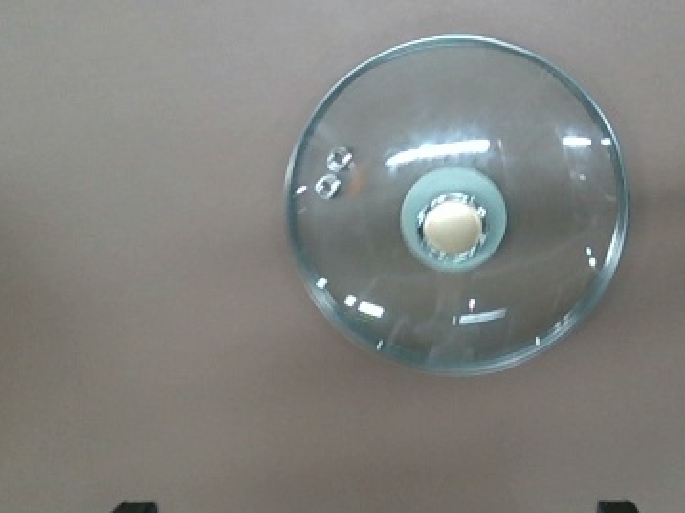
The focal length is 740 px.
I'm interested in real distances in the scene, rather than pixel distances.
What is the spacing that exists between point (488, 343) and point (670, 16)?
259mm

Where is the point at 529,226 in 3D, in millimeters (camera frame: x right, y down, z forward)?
(132, -21, 514)

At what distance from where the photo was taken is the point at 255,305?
55.7cm

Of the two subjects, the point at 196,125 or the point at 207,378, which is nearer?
the point at 196,125

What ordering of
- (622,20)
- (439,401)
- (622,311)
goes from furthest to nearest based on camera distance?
(439,401), (622,311), (622,20)

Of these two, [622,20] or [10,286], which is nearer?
[622,20]

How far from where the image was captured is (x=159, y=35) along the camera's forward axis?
519mm

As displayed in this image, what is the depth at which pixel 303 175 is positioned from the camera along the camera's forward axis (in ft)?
1.734

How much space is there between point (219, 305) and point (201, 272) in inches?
1.07

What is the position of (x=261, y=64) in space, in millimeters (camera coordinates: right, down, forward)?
(-55, -132, 514)

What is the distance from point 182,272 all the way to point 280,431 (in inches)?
5.58

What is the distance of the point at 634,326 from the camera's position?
521 mm

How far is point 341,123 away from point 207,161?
99mm

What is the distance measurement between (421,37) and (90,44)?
22.8 centimetres

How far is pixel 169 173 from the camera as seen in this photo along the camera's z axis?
0.542m

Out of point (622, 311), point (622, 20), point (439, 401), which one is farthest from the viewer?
point (439, 401)

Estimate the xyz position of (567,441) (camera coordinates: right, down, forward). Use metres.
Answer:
(0.170, 0.140, 0.549)

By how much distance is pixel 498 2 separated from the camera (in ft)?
1.580

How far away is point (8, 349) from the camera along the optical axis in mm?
593

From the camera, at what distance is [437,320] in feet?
1.773

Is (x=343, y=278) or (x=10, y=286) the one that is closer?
(x=343, y=278)

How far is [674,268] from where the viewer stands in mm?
506

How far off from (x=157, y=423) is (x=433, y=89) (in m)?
0.329
